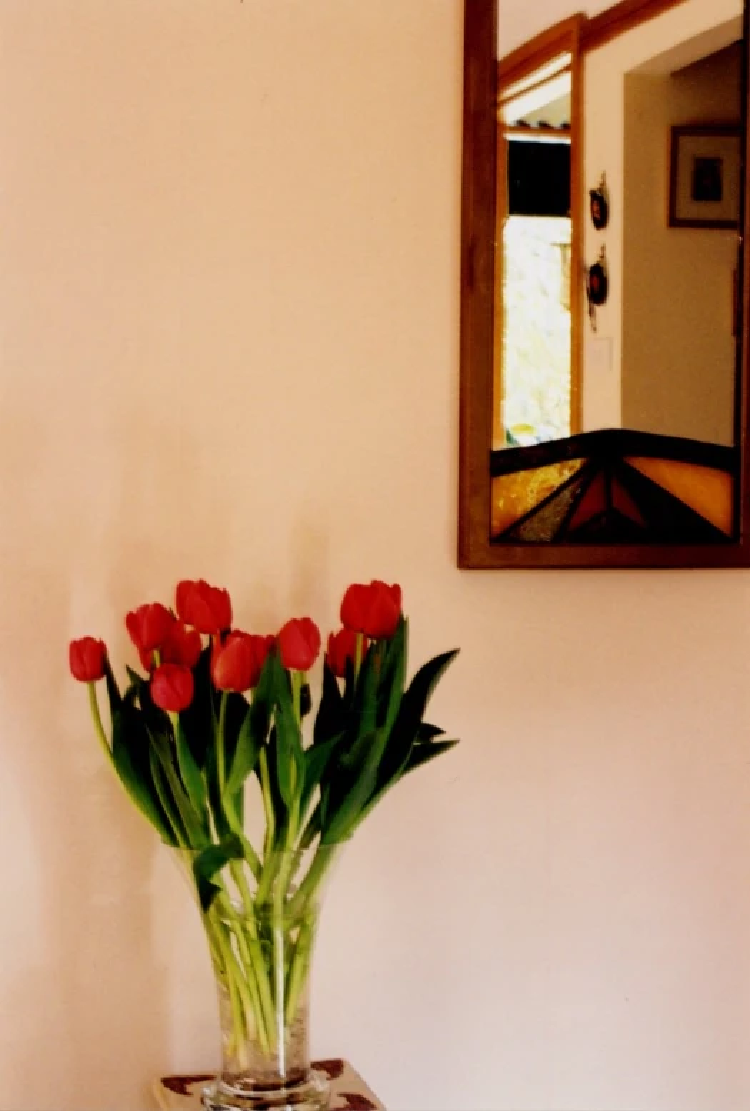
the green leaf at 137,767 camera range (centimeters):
180.8
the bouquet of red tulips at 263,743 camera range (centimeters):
177.9
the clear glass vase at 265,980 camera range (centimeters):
180.6
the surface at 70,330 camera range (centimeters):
195.8
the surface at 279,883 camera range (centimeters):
179.8
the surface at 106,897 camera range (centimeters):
197.1
